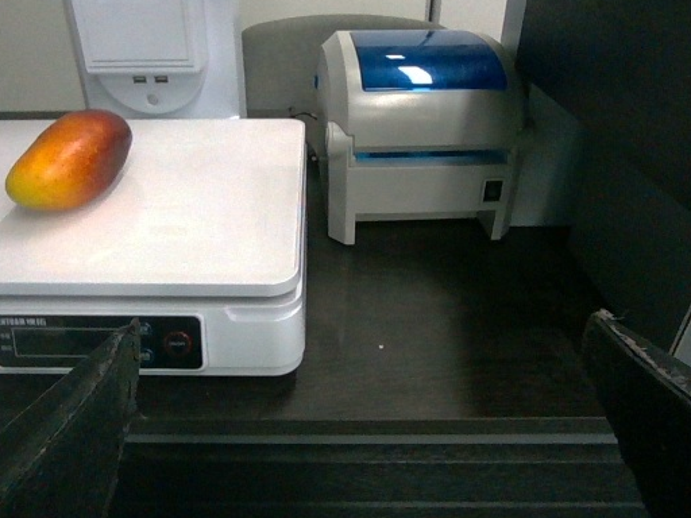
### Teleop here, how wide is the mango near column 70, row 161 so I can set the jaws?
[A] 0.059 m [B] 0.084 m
[A]

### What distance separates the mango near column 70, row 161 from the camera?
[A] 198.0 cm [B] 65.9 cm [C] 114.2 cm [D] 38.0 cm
[D]

